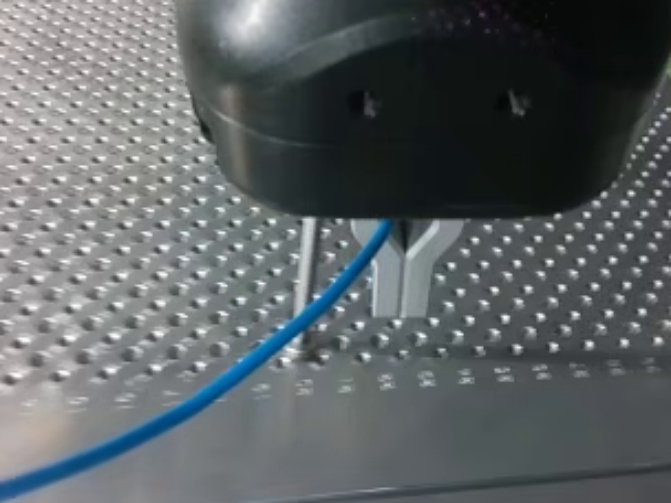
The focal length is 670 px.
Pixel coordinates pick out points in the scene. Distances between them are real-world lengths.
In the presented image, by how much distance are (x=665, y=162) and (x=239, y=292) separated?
0.32m

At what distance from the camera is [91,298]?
0.34m

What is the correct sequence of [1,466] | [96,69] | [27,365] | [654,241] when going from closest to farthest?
[1,466]
[27,365]
[654,241]
[96,69]

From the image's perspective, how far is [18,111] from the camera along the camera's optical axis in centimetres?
44.5

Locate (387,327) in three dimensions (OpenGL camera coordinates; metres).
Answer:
(0.027, -0.039, -0.344)

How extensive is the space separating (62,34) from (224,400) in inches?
13.87

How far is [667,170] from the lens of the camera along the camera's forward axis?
18.44 inches

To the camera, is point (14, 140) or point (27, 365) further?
point (14, 140)

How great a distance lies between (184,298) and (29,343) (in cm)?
7.4

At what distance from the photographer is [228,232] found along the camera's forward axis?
38.3 centimetres

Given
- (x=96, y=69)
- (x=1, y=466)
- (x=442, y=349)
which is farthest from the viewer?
(x=96, y=69)

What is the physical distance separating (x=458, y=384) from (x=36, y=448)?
189 millimetres

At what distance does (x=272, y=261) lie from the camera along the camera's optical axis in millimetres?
370

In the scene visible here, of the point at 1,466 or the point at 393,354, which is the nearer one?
the point at 1,466

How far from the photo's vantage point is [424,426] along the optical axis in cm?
30.4

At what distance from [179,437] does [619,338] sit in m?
0.23

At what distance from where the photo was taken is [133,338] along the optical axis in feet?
1.06

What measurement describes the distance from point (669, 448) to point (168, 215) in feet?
0.94

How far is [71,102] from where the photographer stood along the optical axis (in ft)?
1.50

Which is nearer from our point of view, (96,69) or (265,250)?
(265,250)

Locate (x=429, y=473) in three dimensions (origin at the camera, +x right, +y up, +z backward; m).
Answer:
(0.041, -0.096, -0.288)

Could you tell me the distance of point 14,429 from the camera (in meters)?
0.28

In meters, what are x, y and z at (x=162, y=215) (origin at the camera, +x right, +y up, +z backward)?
(-0.099, 0.021, -0.388)
